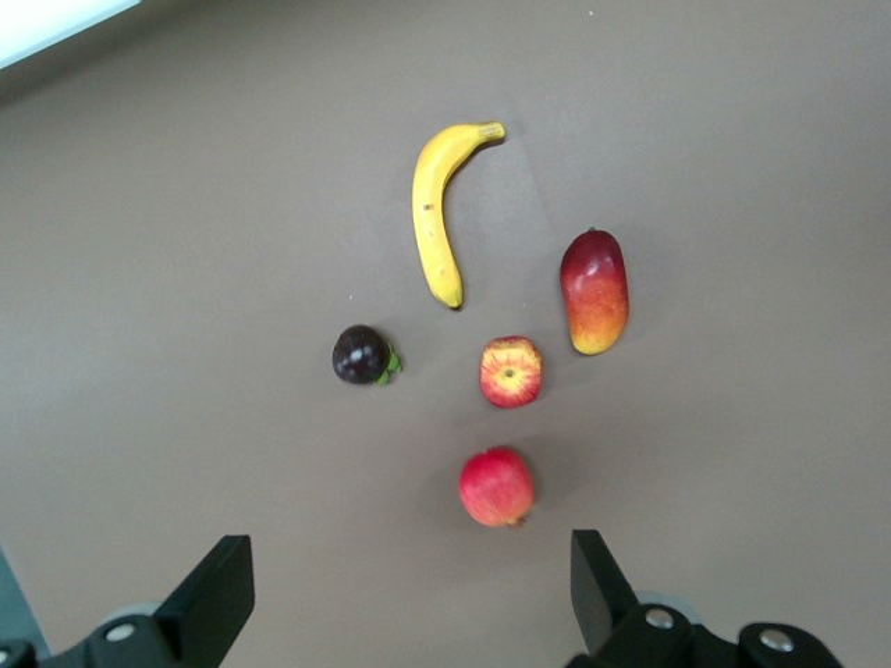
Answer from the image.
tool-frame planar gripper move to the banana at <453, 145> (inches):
right 0.5; up 8.7
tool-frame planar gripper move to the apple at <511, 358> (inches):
right 2.7; up 0.5
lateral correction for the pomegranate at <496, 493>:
right
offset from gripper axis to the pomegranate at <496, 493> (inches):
right 2.2; down 4.8
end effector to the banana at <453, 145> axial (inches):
15.2
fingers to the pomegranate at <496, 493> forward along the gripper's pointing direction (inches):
14.3
